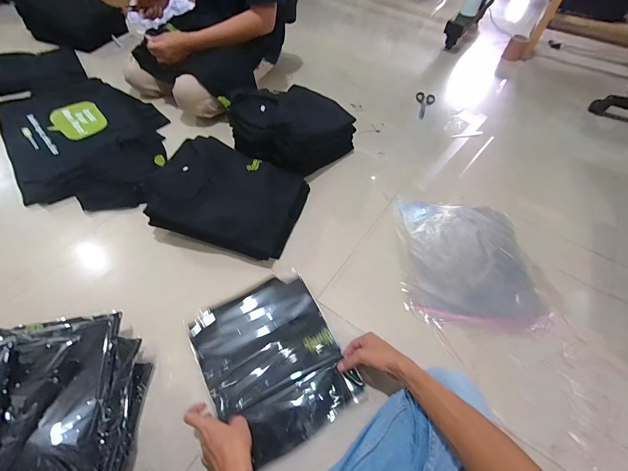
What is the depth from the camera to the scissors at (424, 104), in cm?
126.9
